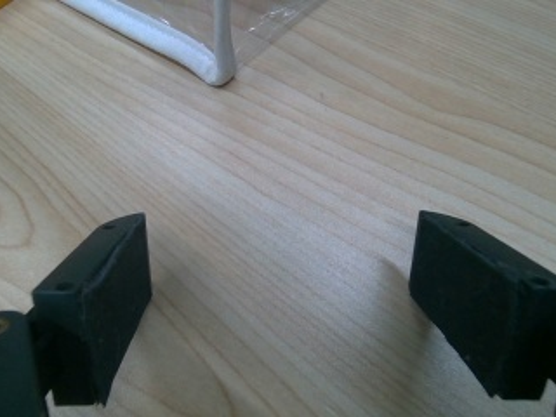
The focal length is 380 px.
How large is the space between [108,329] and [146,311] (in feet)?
0.119

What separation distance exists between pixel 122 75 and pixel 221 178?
62 mm

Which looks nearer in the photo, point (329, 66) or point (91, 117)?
point (91, 117)

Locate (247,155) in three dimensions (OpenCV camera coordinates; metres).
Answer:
(-0.010, -0.018, 0.127)

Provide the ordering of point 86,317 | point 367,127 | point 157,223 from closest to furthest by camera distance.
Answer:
1. point 86,317
2. point 157,223
3. point 367,127

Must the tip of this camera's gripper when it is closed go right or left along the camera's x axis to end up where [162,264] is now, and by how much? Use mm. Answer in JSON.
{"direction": "left", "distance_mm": 33}

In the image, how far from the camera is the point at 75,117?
0.426 feet

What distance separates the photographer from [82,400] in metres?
0.058

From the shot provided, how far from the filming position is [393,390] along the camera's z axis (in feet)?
0.309

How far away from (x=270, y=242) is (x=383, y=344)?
4.1cm

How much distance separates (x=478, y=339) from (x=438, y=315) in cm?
1.3

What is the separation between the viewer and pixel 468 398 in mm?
95

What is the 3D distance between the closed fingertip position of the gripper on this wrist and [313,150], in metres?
0.033

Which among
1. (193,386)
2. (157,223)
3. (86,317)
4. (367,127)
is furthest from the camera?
(367,127)

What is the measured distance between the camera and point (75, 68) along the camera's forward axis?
14.2 cm

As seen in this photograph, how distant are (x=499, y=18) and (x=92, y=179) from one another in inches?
7.20

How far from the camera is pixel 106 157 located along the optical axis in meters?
0.122

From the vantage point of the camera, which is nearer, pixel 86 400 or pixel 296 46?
pixel 86 400

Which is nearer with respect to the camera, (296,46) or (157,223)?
(157,223)

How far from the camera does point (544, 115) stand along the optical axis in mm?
145

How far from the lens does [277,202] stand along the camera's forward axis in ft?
0.389

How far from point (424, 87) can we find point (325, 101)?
4.0 centimetres

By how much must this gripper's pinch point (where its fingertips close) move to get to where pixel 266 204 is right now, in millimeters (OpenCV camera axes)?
(-4, -8, 5)

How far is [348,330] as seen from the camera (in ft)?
0.330

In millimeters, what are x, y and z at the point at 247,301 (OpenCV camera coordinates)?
(-8, 25, 102)

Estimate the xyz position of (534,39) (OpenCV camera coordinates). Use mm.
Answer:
(108, -72, 167)

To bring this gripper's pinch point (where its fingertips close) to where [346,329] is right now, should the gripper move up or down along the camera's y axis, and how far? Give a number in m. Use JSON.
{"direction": "down", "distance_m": 0.025}
